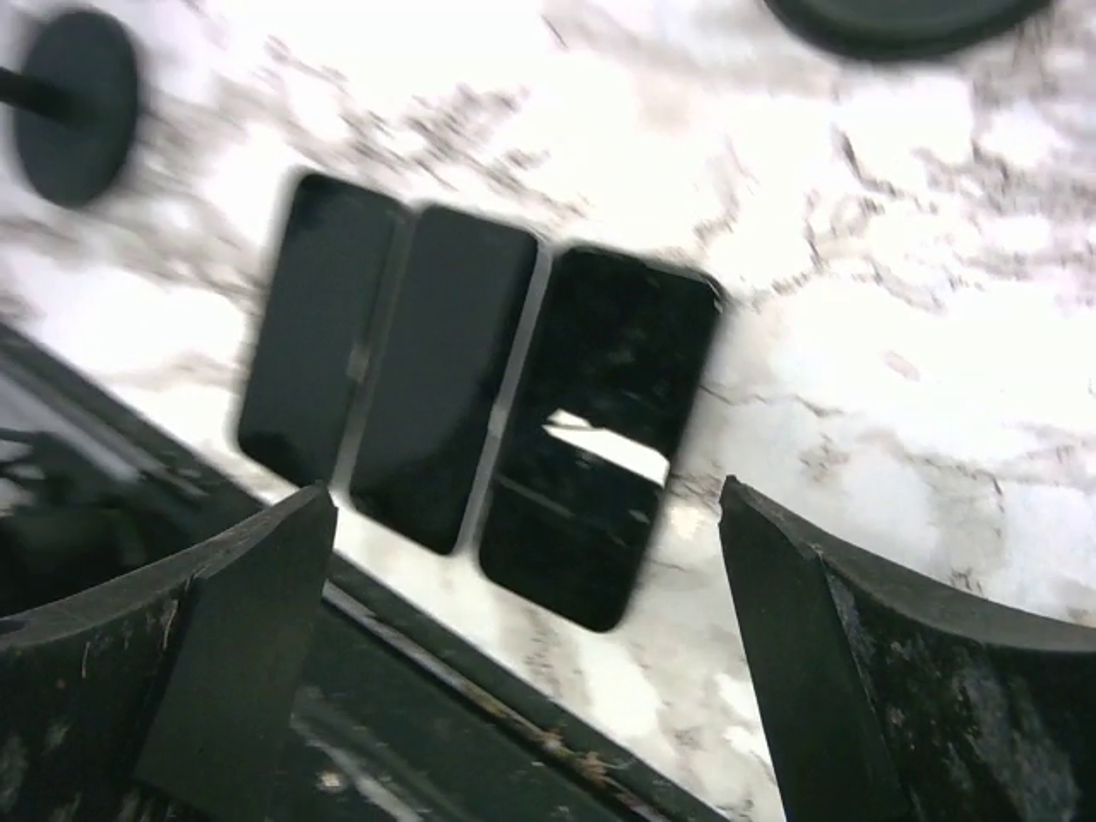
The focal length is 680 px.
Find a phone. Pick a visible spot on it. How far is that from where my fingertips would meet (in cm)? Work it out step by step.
Where the fingertips would meet: pixel (525, 503), depth ≈ 14.9 cm
Phone: pixel (625, 324), depth ≈ 25.6 cm
Forward = object depth - fingertip depth = 25.6 - 14.9 = 10.7 cm
Right of the fingertips ≈ 3.4 cm
Down from the fingertips ≈ -5.4 cm
Distance = √(forward² + right² + down²) = √(10.7² + 3.4² + (-5.4)²) = 12.5 cm
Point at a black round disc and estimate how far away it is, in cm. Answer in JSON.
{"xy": [81, 52], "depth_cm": 36.5}
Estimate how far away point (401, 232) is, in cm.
29.4
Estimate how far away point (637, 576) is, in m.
0.26
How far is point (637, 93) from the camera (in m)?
0.26
